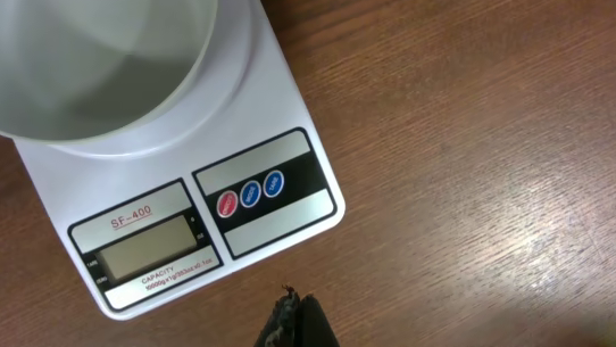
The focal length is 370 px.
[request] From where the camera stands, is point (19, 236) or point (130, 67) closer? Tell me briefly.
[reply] Of point (130, 67) and point (19, 236), the one nearer the lens is point (130, 67).
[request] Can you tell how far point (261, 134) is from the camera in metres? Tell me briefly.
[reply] The z-distance from the camera to point (261, 134) is 0.210 meters.
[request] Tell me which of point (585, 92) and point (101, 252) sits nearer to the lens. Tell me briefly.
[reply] Between point (585, 92) and point (101, 252), the one that comes first in depth is point (101, 252).
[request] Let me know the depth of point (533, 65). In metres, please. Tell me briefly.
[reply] Point (533, 65) has a depth from the camera of 0.251 meters.
